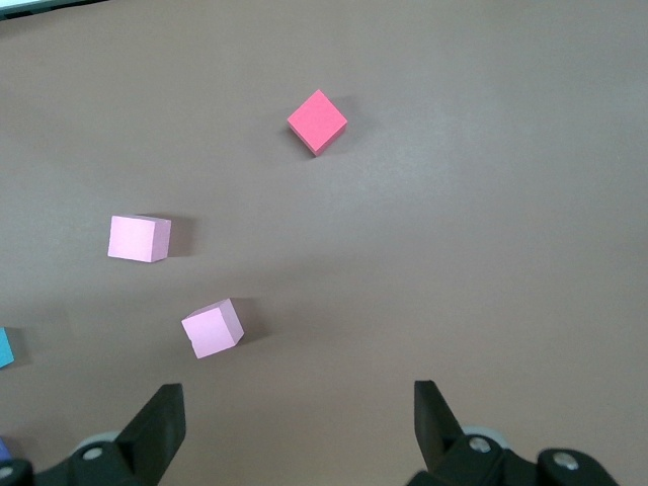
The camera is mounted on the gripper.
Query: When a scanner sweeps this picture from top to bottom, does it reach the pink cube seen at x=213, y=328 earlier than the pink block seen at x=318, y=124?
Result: no
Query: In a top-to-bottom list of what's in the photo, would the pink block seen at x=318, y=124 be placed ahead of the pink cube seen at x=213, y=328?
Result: yes
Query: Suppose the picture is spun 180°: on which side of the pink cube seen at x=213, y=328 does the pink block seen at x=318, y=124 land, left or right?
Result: left
